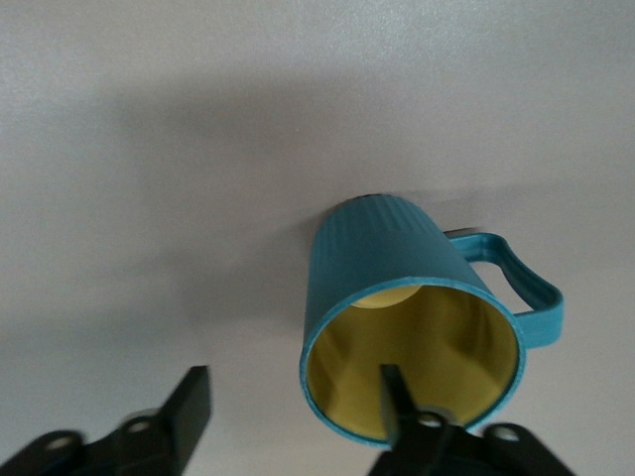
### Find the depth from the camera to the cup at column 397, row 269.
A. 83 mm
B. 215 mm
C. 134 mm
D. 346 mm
C. 134 mm

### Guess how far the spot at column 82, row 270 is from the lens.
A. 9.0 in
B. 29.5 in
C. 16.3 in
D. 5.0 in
A. 9.0 in

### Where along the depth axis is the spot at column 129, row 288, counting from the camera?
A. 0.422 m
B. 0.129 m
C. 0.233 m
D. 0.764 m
C. 0.233 m

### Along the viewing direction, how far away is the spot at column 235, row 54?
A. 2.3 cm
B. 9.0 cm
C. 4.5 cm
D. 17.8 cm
D. 17.8 cm

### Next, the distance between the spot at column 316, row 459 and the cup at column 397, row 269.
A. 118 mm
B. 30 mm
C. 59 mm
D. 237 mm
D. 237 mm

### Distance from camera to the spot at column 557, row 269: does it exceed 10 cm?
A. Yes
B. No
A. Yes

